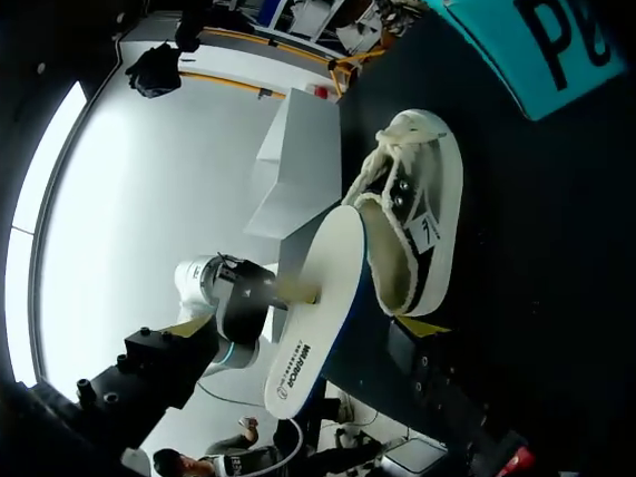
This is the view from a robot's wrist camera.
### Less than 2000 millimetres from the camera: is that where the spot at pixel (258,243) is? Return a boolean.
True

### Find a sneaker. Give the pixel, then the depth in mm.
(421,218), 213 millimetres

